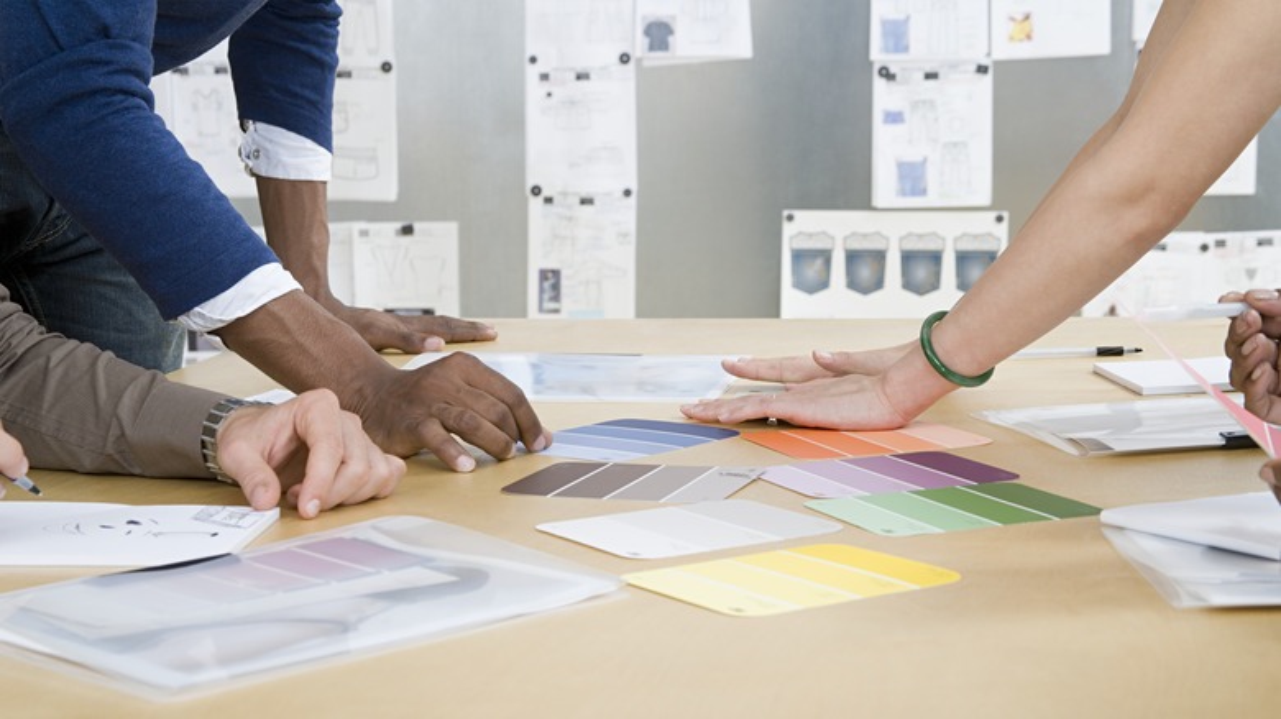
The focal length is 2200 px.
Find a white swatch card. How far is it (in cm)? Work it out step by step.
Pixel: (690, 529)
Endpoints: (539, 529), (835, 522)
Apparent span = √((835 - 539)² + (529 - 522)²) = 296 px
True span ≈ 17.0 cm
Distance = focal length × true span / apparent span = 2200 × 17.0 / 296 = 126.4 cm
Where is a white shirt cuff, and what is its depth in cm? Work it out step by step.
Pixel: (240, 299)
Endpoints: (183, 325), (291, 274)
Apparent span = √((291 - 183)² + (325 - 274)²) = 119 px
True span ≈ 8.0 cm
Distance = focal length × true span / apparent span = 2200 × 8.0 / 119 = 147.9 cm
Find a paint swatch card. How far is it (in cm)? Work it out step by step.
Pixel: (790, 578)
Endpoints: (623, 578), (955, 572)
Apparent span = √((955 - 623)² + (578 - 572)²) = 332 px
True span ≈ 17.7 cm
Distance = focal length × true span / apparent span = 2200 × 17.7 / 332 = 117.3 cm
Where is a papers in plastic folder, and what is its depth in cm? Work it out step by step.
Pixel: (605, 376)
Endpoints: (404, 366), (733, 380)
Apparent span = √((733 - 404)² + (380 - 366)²) = 329 px
True span ≈ 26.7 cm
Distance = focal length × true span / apparent span = 2200 × 26.7 / 329 = 178.5 cm
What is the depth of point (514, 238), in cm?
247.9
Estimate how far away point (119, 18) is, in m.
1.48
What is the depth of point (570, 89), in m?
2.46
